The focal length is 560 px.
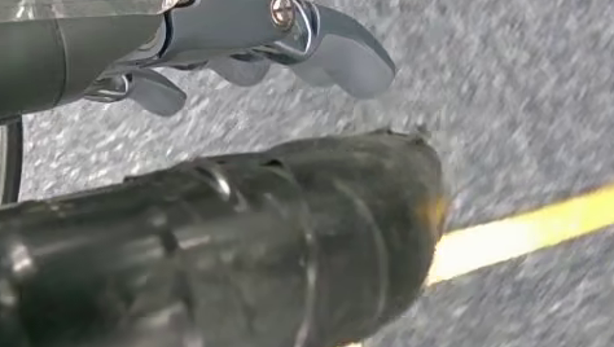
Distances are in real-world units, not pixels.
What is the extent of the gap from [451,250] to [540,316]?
0.362 ft

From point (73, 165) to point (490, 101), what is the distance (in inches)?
22.34

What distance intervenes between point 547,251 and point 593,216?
58 millimetres

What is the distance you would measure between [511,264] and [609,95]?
8.26 inches

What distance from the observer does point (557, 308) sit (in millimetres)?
600

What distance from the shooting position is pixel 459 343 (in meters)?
0.61

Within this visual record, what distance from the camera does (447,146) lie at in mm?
669

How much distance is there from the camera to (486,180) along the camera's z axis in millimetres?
649

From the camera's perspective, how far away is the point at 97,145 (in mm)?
789

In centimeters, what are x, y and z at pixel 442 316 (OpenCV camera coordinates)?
(14.6, 15.7, 62.3)

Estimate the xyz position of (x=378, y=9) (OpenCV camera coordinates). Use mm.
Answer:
(87, -206, 734)

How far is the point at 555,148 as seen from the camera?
2.104 feet

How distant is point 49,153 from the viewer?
0.81 meters

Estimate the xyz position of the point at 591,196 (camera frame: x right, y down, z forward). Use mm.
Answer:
(294, 25, 620)

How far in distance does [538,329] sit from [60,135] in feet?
2.24

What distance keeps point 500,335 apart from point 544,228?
12.3 cm

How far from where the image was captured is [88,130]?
31.48 inches

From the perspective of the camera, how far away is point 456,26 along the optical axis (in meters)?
0.70
